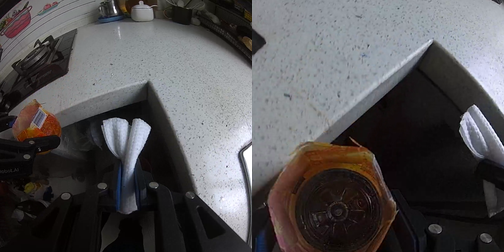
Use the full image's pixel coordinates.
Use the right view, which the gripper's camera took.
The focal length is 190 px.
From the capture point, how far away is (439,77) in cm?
20.2

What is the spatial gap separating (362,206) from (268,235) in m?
0.049

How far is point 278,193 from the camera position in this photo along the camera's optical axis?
0.232ft

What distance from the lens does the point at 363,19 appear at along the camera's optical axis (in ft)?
0.544

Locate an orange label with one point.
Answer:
[331,213]

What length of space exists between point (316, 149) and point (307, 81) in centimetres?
6.9

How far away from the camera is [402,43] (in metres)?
0.165

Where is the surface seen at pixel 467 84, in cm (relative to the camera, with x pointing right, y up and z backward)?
(9.8, 4.4, -18.1)

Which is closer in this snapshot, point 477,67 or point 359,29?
point 359,29

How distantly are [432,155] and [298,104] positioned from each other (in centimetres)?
29.2

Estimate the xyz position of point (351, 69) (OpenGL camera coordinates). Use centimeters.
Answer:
(-1.9, 4.5, -14.2)

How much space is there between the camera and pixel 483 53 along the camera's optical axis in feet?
0.659

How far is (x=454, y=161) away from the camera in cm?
31.2

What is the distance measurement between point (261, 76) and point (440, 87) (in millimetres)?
186

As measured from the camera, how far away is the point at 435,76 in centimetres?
20.7

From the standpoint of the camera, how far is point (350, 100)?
0.437 ft

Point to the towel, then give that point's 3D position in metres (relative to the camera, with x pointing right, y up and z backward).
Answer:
(482, 132), at (0.089, -0.003, -0.139)
